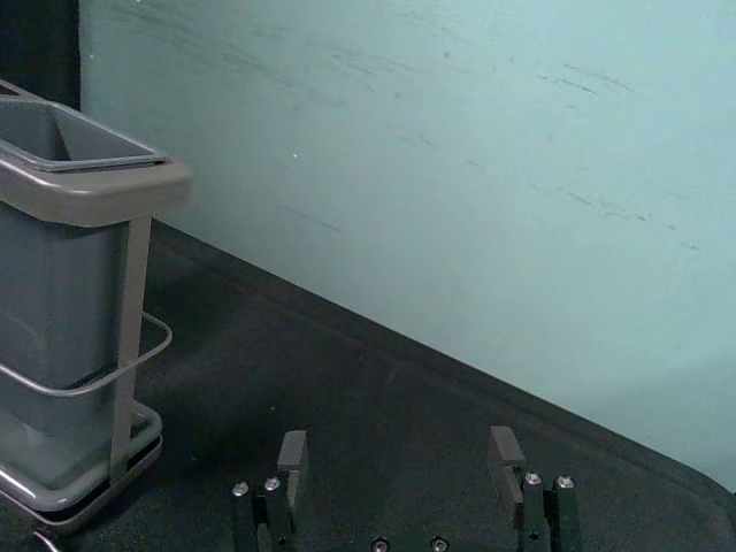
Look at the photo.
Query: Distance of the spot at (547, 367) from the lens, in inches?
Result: roughly 28.6 inches
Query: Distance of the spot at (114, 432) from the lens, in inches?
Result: roughly 8.0 inches
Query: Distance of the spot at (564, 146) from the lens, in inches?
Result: roughly 23.8 inches
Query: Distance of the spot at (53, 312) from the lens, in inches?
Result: roughly 6.3 inches
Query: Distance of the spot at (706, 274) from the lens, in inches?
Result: roughly 23.8 inches
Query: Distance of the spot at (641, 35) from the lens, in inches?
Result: roughly 21.1 inches
